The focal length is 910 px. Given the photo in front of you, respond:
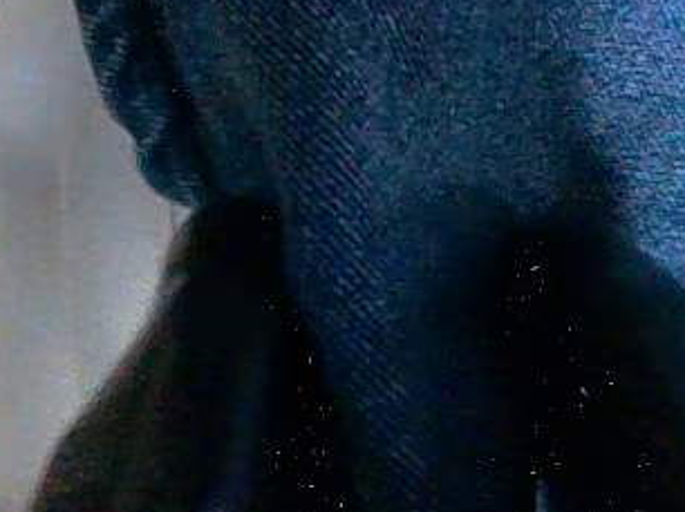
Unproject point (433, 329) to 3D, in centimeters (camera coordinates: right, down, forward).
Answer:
(0.8, 0.6, 8.0)

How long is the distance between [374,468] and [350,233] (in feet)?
0.067

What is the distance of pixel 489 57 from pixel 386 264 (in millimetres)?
21

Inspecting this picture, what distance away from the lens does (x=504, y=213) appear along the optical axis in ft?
0.277

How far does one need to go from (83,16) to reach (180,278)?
31 millimetres

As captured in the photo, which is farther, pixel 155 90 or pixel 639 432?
pixel 155 90

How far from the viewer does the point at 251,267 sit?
0.077 metres

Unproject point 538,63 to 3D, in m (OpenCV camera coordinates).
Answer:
(0.018, -0.018, 0.083)

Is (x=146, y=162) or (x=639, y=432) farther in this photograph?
(x=146, y=162)

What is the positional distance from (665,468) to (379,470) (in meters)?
0.025

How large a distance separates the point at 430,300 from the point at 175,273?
0.022 meters

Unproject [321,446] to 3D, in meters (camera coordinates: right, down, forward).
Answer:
(-0.002, 0.016, 0.082)

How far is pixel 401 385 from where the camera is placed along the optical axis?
0.260 feet

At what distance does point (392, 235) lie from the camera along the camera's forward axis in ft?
0.254

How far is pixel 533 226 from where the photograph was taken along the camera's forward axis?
0.285ft

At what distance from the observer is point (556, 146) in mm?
87

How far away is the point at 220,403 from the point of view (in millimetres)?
66

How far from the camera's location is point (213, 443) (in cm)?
6.5

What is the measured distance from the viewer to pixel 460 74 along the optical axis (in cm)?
7.8

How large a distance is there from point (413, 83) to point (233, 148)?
20 millimetres
